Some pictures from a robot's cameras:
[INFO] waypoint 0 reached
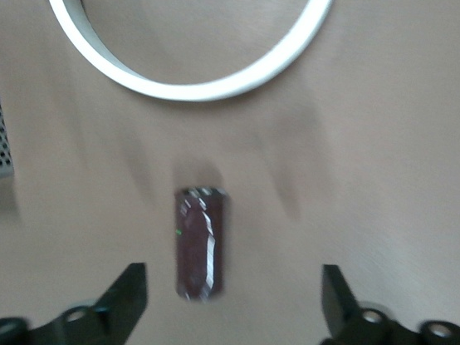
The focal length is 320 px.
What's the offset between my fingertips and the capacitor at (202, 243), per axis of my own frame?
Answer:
That's 1.9 cm to the left, 1.5 cm up and 2.0 cm forward.
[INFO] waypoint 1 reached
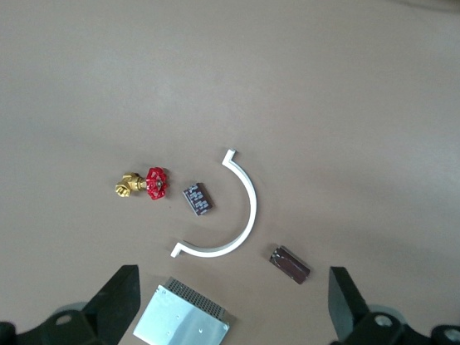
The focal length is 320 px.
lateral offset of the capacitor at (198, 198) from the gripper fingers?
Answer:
Best guess: 7.7 cm to the left.
